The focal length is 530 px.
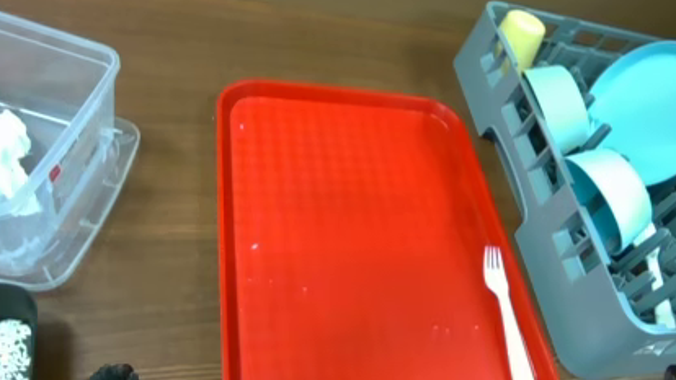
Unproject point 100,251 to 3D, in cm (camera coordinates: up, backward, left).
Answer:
(-5.2, -46.5, 19.5)

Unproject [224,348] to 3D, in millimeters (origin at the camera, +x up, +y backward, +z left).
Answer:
(-124, -423, 87)

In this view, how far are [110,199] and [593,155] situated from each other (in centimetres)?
46.0

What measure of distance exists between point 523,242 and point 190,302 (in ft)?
1.138

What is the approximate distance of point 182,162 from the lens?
21.34 inches

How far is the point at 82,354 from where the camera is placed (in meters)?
0.412

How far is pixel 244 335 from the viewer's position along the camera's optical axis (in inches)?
17.46

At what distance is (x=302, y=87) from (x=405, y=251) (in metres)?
0.231

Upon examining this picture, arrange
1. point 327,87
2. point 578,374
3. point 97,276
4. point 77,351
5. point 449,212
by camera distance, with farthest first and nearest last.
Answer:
point 327,87 > point 449,212 > point 578,374 > point 97,276 > point 77,351

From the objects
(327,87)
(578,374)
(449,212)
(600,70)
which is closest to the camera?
(578,374)

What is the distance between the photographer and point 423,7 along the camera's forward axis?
0.784 m

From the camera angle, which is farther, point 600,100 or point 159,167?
point 600,100

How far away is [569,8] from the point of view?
2.699 feet

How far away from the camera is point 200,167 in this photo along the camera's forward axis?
0.543m

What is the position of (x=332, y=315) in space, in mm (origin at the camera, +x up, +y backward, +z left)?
(-112, -472, 4)

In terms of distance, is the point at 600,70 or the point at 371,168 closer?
the point at 371,168

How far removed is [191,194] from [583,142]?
43.4 cm

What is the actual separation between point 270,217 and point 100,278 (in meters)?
0.151

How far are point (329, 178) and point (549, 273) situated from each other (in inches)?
9.86

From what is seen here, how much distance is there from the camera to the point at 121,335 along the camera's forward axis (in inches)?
16.79

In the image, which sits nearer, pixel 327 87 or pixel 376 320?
pixel 376 320

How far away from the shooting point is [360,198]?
1.845 ft

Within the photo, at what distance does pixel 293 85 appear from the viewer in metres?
0.624
